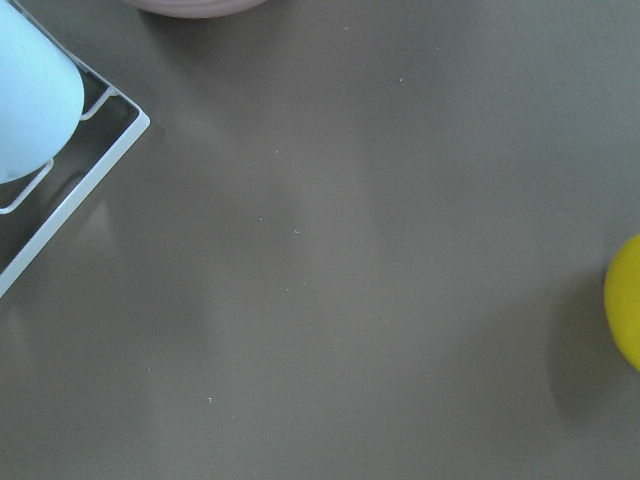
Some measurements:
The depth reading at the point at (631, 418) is 27.4 cm.
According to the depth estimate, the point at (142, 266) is 28.5 cm from the camera.
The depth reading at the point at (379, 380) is 27.6 cm.
